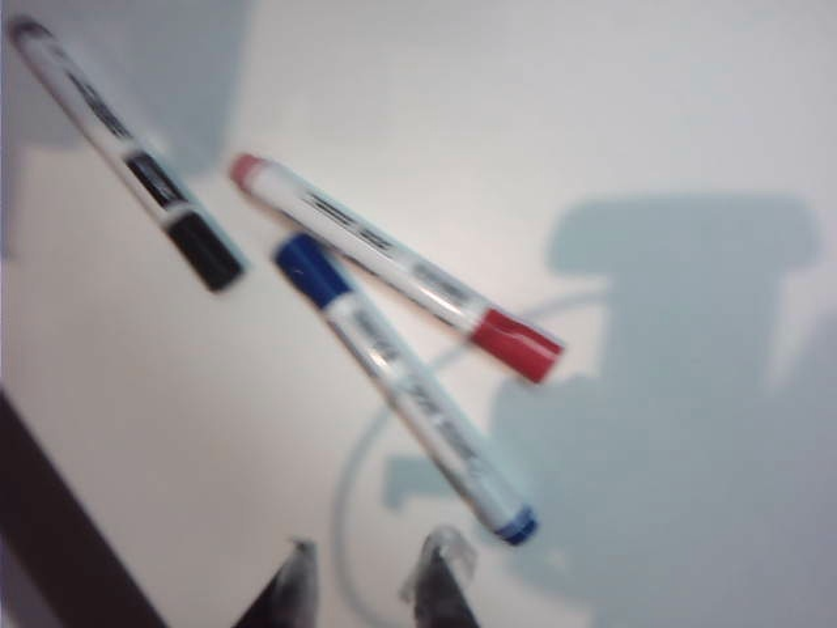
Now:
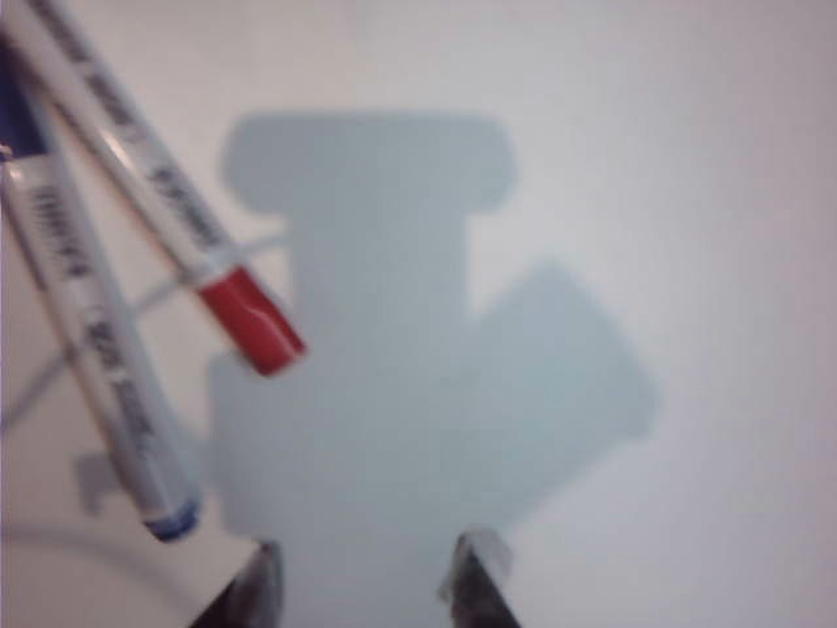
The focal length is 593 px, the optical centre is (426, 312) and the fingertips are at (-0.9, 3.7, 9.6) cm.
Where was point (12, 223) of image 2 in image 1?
[340, 336]
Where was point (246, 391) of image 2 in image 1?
[528, 405]
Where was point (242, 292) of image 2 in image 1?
[498, 325]
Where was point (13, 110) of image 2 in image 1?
[325, 273]
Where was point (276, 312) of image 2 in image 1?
[528, 330]
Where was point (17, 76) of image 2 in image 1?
[320, 251]
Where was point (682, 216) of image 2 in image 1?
out of view
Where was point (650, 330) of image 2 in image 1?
out of view
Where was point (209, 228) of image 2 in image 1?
[461, 291]
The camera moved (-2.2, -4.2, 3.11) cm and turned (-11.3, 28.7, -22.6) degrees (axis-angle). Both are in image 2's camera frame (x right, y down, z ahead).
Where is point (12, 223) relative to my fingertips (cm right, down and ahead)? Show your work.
Match in image 1: (340, 336)
Lens distortion: small
Corrected for the turn = (340, 336) rotated by (11.3, -28.7, 22.6) degrees = (6, 96)
Disparity in y = 96 - 223 = -127 px
Pixels from centre = 96 - 312 = -216 px
Depth = (focal length * move down - pixels from centre * move ahead) / disparity = (593 * (-4.2) - (-216) * 3.11) / (-127) = (-2490.6 - (-671.76)) / (-127) = -1818.84 / (-127) = 14.3 cm
Right of the camera = (x - centre x) * depth / focal length = (12 - 426) * 14.3 / 593 = -10.0 cm
Down from the camera = (y - centre y) * depth / focal length = (223 - 312) * 14.3 / 593 = -2.1 cm
Offset = (right, down, depth) - fingertips = (-10.0, -2.1, 14.3) - (-0.9, 3.7, 9.6) = (-9.1, -5.8, 4.7) cm
If I closed now, would that point be between the fingertips? no
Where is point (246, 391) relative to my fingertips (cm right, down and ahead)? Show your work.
Match in image 1: (528, 405)
Lens distortion: small
Corrected for the turn = (528, 405) rotated by (11.3, -28.7, 22.6) degrees = (208, 262)
Disparity in y = 262 - 391 = -129 px
Pixels from centre = 262 - 312 = -50 px
Depth = (focal length * move down - pixels from centre * move ahead) / disparity = (593 * (-4.2) - (-50) * 3.11) / (-129) = (-2490.6 - (-155.5)) / (-129) = -2335.1 / (-129) = 18.1 cm
Right of the camera = (x - centre x) * depth / focal length = (246 - 426) * 18.1 / 593 = -5.5 cm
Down from the camera = (y - centre y) * depth / focal length = (391 - 312) * 18.1 / 593 = 2.4 cm
Offset = (right, down, depth) - fingertips = (-5.5, 2.4, 18.1) - (-0.9, 3.7, 9.6) = (-4.6, -1.3, 8.5) cm
If I closed now, would that point be between the fingertips? no
